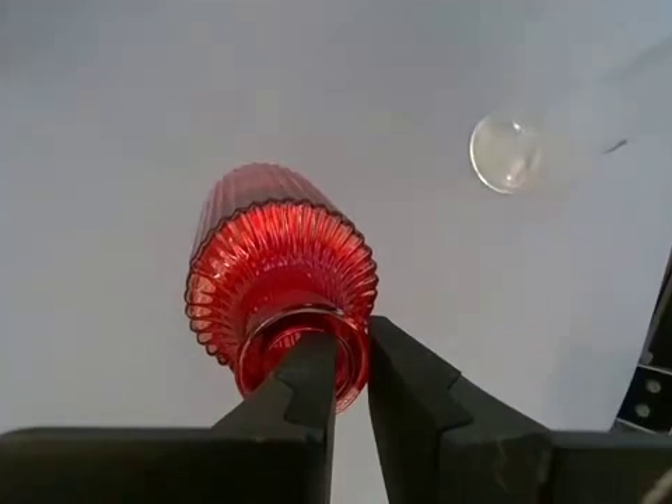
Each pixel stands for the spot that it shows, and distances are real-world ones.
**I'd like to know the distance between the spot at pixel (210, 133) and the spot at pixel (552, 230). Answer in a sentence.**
They're about 24.8 centimetres apart.

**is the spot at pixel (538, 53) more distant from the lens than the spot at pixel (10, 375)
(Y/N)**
Y

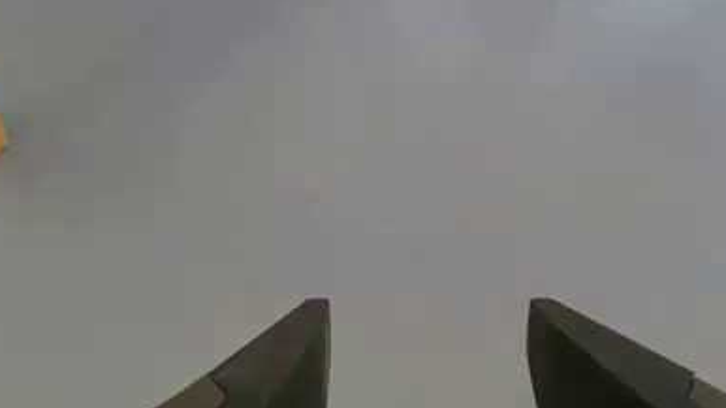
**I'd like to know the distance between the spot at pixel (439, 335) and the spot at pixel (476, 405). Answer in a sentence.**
They're about 2.6 centimetres apart.

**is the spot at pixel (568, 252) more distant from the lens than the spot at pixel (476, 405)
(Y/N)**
Y

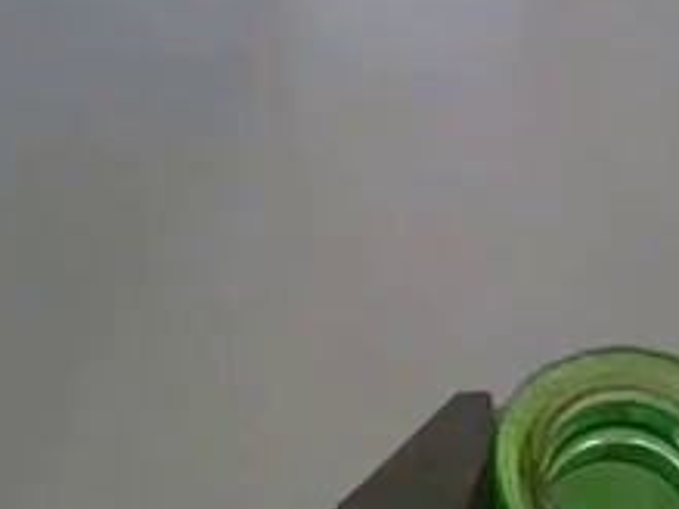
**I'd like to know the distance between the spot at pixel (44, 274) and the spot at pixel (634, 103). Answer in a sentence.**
They're about 14.1 centimetres apart.

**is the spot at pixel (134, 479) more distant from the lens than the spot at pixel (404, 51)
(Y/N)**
N

